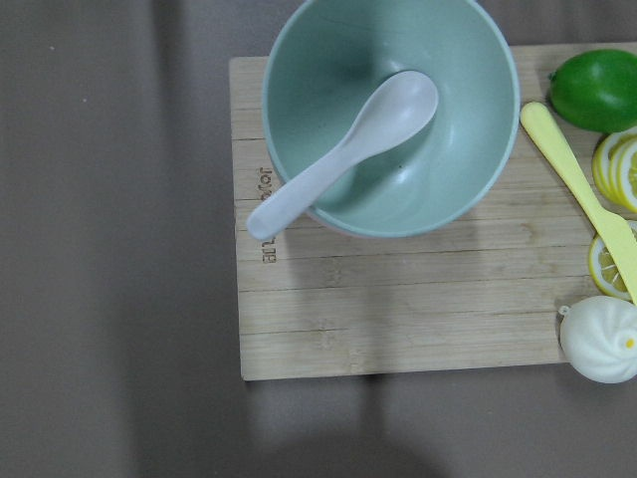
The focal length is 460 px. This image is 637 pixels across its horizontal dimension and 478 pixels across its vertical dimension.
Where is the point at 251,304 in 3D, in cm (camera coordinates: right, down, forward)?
(-5.0, 4.9, 33.5)

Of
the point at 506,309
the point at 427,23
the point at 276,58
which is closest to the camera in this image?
the point at 276,58

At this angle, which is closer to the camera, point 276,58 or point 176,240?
point 276,58

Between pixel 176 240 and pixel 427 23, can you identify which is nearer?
pixel 427 23

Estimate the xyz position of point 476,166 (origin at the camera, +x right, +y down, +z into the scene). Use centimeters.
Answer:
(8.9, -4.0, 26.0)

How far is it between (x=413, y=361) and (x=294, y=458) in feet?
0.37

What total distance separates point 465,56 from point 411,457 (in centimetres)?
27.9

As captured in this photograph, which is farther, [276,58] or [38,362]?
[38,362]

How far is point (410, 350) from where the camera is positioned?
33.6 cm

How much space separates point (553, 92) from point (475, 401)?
23.4 centimetres

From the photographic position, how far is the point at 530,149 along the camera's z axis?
1.134 ft

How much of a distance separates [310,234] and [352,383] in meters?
0.12

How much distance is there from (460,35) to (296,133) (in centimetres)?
10.6

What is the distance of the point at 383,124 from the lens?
0.899ft

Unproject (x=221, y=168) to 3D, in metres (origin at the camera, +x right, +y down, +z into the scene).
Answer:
(-0.075, -0.052, 0.352)

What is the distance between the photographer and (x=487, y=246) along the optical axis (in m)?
0.34

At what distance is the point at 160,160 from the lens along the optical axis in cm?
35.1

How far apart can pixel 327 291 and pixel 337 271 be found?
1.6 cm

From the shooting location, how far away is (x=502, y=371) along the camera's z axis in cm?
34.6

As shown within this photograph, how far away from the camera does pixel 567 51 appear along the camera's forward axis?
0.35 meters

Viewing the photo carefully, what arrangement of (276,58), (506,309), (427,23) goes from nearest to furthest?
1. (276,58)
2. (427,23)
3. (506,309)

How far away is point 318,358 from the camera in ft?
1.10

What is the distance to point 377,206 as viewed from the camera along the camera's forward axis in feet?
0.92
